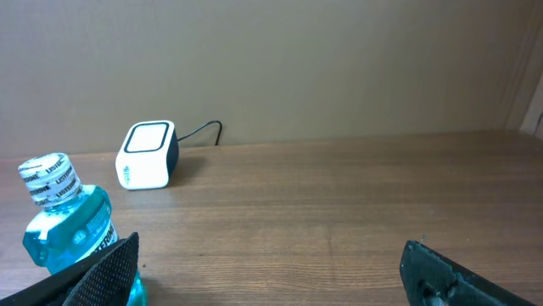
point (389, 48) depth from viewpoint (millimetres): 545
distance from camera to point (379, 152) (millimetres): 555
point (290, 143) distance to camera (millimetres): 622
